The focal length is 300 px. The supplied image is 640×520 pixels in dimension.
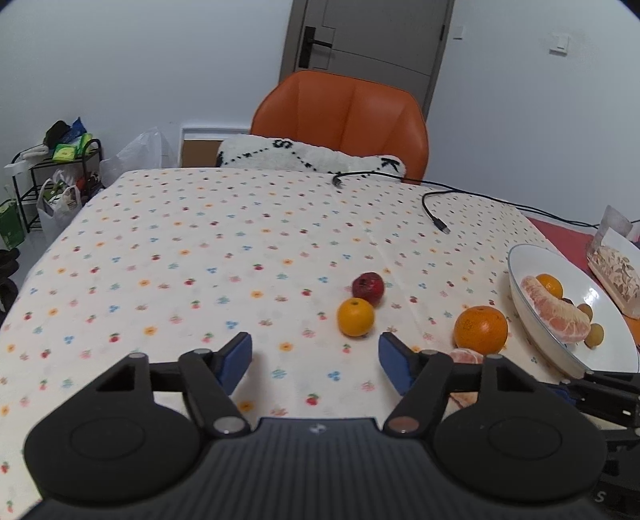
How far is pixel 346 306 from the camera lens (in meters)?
0.19

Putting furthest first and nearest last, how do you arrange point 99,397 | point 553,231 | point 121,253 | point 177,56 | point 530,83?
point 177,56, point 530,83, point 553,231, point 121,253, point 99,397

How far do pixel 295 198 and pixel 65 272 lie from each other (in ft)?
0.87

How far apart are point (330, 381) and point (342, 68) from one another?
1.60 m

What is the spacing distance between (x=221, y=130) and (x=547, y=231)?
1.49 metres

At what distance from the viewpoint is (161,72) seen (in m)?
1.14

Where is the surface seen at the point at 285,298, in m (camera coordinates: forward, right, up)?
(0.215, -0.023, -0.022)

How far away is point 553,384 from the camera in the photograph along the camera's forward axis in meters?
0.18

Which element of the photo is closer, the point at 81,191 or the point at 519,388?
the point at 519,388

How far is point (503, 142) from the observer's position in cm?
100.7

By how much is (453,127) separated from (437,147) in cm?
17.3

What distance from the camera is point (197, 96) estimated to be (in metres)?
1.27

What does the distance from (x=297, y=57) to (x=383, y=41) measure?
1.568 feet

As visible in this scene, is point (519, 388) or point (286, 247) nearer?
point (519, 388)

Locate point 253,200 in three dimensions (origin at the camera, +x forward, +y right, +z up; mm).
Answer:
(329, -73, 76)

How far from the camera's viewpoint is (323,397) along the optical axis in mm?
157

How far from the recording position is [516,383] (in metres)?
0.07

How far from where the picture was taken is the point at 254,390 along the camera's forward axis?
0.15 metres

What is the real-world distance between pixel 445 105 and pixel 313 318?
1648mm

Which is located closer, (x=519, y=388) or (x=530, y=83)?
(x=519, y=388)

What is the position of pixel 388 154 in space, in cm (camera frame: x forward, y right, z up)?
(74.0, 18.8, 30.0)

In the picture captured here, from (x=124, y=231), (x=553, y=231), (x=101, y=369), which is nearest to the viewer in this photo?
(x=101, y=369)

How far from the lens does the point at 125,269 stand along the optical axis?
204mm
